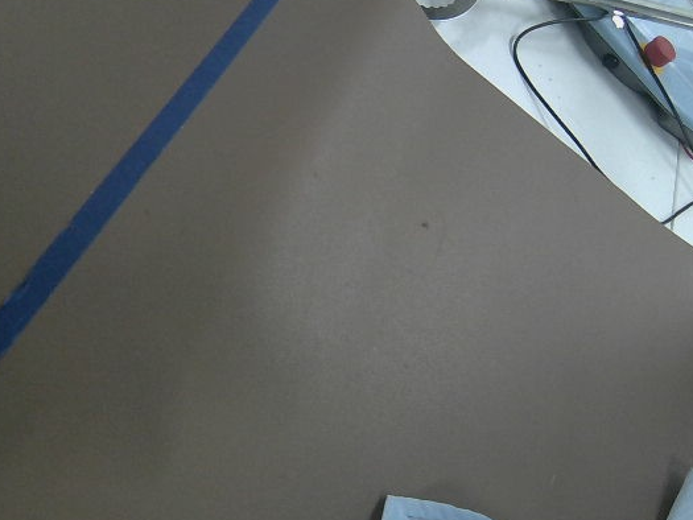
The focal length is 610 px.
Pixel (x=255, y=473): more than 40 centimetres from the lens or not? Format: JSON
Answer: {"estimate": false}
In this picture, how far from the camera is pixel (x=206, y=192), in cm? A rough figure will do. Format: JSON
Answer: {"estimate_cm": 24}
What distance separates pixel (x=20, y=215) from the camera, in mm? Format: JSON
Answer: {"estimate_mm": 205}
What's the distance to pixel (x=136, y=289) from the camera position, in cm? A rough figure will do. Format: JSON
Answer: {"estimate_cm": 22}
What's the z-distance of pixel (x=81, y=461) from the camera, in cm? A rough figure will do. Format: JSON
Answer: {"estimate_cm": 19}
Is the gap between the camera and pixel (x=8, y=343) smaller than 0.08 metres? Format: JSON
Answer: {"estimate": false}
